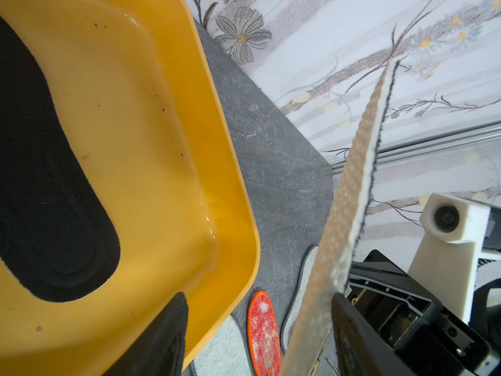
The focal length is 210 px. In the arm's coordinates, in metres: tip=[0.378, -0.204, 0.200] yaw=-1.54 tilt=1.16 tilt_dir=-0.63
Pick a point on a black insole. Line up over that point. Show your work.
Black insole: pixel (28, 197)
Where the gripper would land: (105, 285)
Gap right in the picture ≈ -0.066 m
Gap up in the picture ≈ 0.062 m
Picture right, in the arm's axes = (cos(yaw), sin(yaw)) = (cos(-1.54), sin(-1.54)) = (0.031, -1.000)
Picture up, in the arm's axes = (-sin(yaw), cos(yaw)) = (1.000, 0.031)
Move = gap right · picture right + gap up · picture up = -0.066 · (0.031, -1.000) + 0.062 · (1.000, 0.031) = (0.060, 0.068) m
Goal = tip + move = (0.378, -0.204) + (0.060, 0.068) = (0.438, -0.136) m
Distance to move = √(0.060² + 0.068²) = 0.091 m
Already lined up (within 0.02 m)? 0.091 ≥ 0.02, so no
